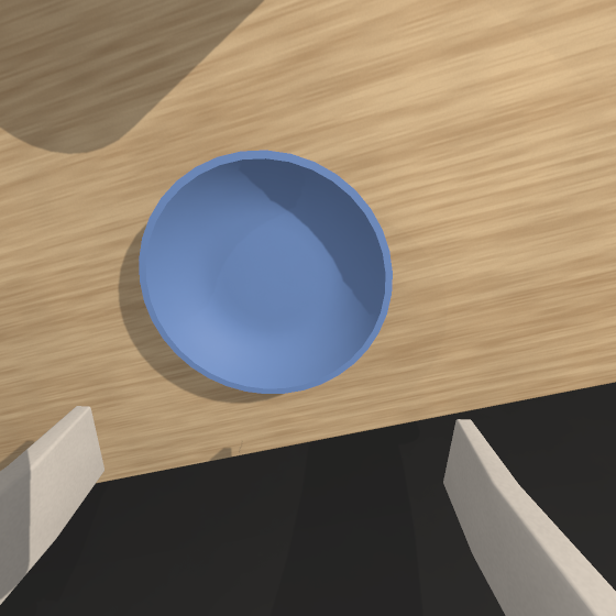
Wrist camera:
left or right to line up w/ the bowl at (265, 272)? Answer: left
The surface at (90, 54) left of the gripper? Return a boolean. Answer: true
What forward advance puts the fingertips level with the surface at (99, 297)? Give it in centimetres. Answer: approx. 9.1 centimetres
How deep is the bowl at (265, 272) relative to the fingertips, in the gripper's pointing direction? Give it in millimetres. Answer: approx. 86 millimetres
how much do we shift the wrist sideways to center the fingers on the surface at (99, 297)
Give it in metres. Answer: 0.098 metres to the left
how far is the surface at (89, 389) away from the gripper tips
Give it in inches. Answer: approx. 6.0 inches
